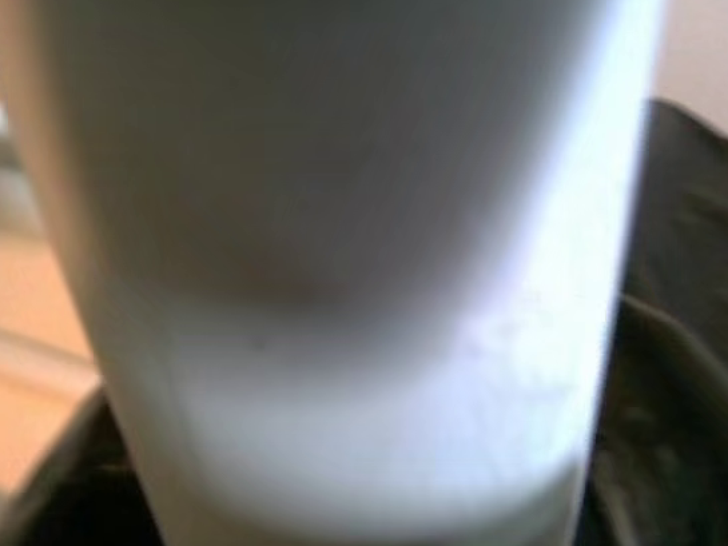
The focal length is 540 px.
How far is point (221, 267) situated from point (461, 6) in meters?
0.031

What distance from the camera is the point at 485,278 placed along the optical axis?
5.2cm

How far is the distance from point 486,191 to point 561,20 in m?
0.025

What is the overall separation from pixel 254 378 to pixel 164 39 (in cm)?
3.2

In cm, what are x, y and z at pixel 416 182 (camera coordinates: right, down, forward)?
(0.5, -0.8, 4.7)

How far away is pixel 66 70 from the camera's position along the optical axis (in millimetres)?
47

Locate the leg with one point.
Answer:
(325, 232)

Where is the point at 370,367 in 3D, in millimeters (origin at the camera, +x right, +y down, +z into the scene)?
(1, 9, 54)

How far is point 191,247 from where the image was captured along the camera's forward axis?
5.1 centimetres

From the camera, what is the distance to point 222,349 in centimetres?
5.4

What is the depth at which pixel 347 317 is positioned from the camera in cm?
5.2

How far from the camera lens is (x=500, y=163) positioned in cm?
4.8

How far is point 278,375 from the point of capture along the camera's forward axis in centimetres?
5.4

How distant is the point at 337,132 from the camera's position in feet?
0.149
